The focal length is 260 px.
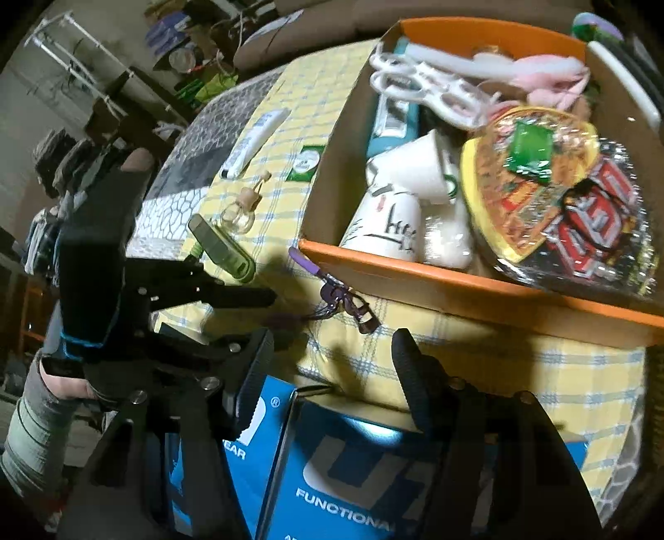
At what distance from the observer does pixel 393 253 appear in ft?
0.411

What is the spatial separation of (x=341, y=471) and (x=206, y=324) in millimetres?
211

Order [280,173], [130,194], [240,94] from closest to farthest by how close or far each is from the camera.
[130,194] → [280,173] → [240,94]

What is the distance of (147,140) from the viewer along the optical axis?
825 millimetres

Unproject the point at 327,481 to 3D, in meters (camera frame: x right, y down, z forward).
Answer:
(0.000, 0.113, 0.103)

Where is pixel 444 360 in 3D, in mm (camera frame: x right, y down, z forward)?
(79, 61, 155)

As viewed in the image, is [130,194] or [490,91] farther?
[490,91]

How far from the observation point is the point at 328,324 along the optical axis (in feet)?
0.651

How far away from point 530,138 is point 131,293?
28.5 centimetres

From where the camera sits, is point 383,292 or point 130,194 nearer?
point 130,194

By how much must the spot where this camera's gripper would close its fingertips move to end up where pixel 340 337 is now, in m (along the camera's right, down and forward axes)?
(0.008, 0.014, 0.061)

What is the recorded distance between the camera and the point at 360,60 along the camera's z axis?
1.092ft

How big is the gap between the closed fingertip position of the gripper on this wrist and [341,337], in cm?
6.3

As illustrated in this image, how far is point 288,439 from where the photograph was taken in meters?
0.121

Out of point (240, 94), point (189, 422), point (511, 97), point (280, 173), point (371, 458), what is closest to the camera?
point (189, 422)

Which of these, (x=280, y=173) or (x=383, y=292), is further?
(x=280, y=173)

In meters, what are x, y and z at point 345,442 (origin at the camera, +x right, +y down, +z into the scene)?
(0.009, 0.088, 0.111)

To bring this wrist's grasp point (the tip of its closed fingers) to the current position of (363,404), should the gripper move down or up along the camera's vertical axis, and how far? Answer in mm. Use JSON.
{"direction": "down", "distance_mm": 54}

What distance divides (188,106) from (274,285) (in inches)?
62.96

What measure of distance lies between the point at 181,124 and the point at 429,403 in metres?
1.664

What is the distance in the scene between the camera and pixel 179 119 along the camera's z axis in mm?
1140

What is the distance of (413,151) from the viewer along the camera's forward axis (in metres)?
0.130

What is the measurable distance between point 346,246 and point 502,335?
12.4 cm

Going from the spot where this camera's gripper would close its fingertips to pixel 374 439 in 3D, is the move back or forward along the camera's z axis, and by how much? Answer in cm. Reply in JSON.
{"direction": "back", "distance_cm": 2.3}

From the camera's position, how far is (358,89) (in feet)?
0.531

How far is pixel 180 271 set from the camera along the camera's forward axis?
17.9 centimetres

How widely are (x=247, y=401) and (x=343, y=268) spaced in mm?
78
